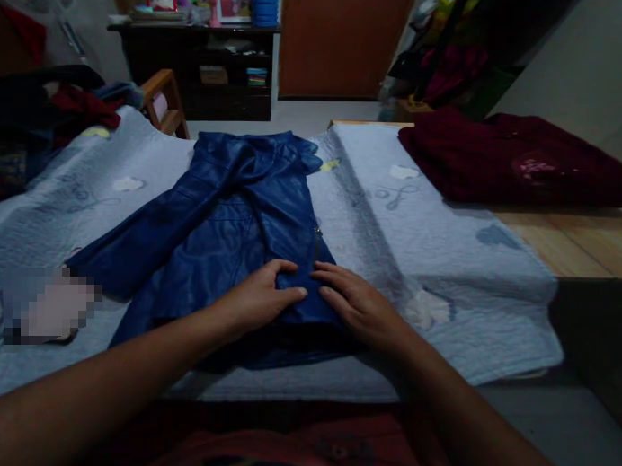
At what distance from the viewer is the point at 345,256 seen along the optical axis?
491 mm

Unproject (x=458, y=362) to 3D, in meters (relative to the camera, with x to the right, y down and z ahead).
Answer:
(0.170, 0.199, 0.402)

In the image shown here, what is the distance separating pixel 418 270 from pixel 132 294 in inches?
15.58

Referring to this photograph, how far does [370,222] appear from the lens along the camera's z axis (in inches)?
19.78

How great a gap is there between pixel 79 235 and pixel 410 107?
1232 millimetres

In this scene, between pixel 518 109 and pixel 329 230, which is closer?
pixel 329 230

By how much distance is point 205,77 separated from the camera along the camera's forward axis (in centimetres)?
148.7

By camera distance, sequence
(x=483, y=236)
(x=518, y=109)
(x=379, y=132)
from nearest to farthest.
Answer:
(x=483, y=236) → (x=379, y=132) → (x=518, y=109)

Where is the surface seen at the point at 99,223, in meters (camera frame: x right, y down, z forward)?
(-0.385, -0.020, 0.463)

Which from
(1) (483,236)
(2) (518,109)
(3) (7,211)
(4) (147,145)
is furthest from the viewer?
(2) (518,109)

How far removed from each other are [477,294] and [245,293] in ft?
1.101

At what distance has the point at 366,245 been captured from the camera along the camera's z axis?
1.610ft

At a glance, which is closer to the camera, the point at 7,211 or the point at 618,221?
the point at 7,211

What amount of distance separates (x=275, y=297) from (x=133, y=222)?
292mm

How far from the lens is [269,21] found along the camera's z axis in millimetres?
1228

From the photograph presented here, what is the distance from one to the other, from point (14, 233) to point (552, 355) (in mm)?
723

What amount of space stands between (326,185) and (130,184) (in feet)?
1.417

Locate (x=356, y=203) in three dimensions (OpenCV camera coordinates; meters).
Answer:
(0.085, -0.076, 0.546)

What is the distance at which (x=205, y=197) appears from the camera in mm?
426

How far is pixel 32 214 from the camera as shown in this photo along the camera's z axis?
344 millimetres

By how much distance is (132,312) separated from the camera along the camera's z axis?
0.355 metres

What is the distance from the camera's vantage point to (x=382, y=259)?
0.453m

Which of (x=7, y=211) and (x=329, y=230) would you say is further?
(x=329, y=230)
